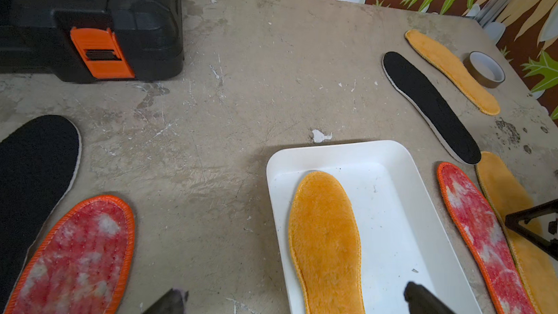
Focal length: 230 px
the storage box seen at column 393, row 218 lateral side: right
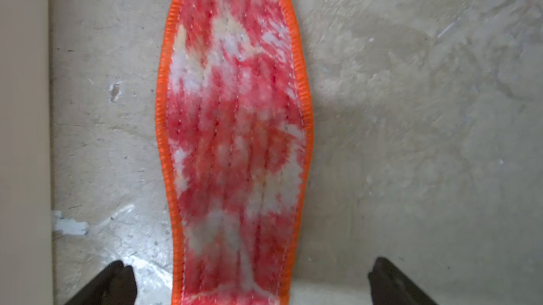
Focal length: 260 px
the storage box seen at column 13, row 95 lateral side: left
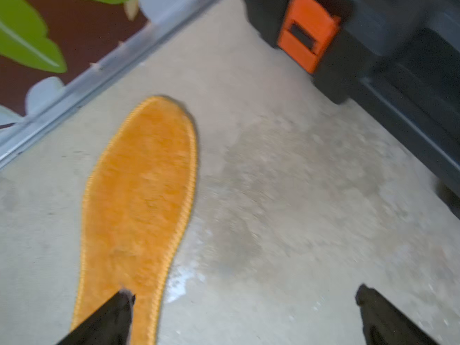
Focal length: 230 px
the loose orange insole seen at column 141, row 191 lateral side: left
